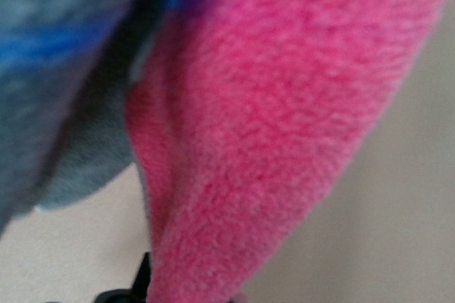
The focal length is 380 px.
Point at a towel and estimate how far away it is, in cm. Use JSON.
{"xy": [297, 89], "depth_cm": 7.7}
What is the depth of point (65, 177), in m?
0.13
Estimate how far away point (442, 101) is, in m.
0.45
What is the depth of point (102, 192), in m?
0.34
